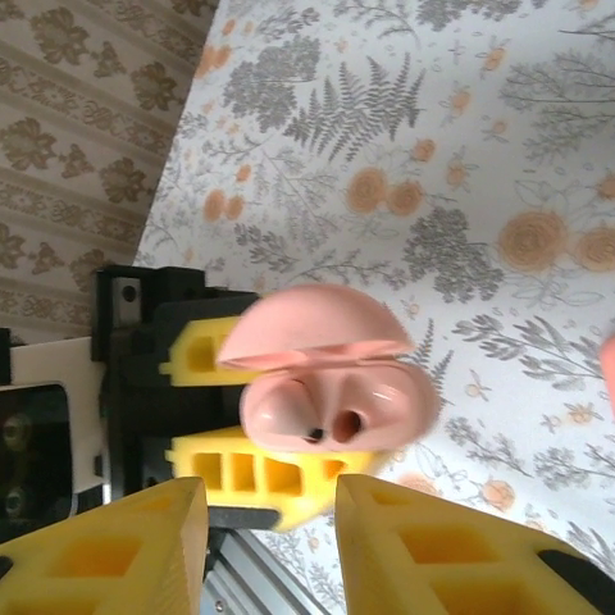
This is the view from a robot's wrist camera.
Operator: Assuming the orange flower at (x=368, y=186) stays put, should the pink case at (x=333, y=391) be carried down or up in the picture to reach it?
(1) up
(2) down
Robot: (1) up
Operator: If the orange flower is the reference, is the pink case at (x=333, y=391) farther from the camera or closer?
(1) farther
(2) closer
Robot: (2) closer
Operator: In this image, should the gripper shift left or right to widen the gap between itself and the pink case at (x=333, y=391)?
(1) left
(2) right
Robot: (1) left
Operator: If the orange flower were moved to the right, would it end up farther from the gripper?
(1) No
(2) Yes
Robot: (2) Yes
